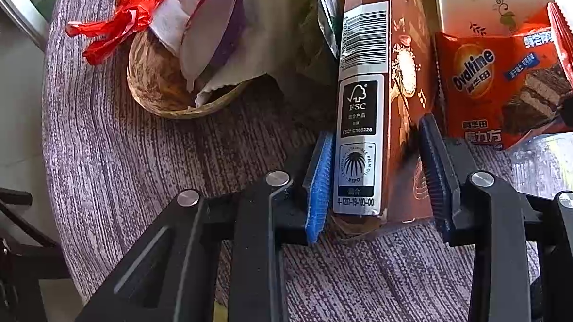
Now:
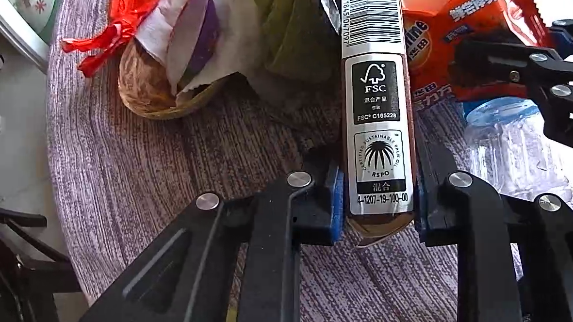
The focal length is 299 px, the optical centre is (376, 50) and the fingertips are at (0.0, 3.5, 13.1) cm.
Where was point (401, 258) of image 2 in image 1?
[420, 269]
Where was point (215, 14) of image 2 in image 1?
[242, 7]
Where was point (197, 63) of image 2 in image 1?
[220, 58]
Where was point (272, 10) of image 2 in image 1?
[311, 10]
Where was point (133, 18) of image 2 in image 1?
[149, 4]
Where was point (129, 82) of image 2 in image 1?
[138, 73]
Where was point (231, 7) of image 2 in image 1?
[260, 1]
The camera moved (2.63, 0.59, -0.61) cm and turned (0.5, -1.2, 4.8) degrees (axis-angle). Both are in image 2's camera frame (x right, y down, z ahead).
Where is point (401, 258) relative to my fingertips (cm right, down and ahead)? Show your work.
Match in image 1: (420, 269)
Lens distortion: too large to triangulate
Estimated depth: about 15.3 cm
Right of the camera: about 1.5 cm
Down from the camera: about 13.0 cm
From the fingertips = (right, down, depth) - fingertips = (1.5, 13.0, 15.3) - (0.0, 3.5, 13.1) = (1.5, 9.5, 2.2) cm
Between the fingers? no
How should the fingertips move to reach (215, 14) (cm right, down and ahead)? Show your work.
Match in image 1: (242, 7)
Lens distortion: too large to triangulate
Estimated depth: about 17.4 cm
Right of the camera: about -10.5 cm
Down from the camera: about -2.3 cm
From the fingertips = (right, down, depth) - fingertips = (-10.5, -2.3, 17.4) - (0.0, 3.5, 13.1) = (-10.5, -5.8, 4.3) cm
Between the fingers? no
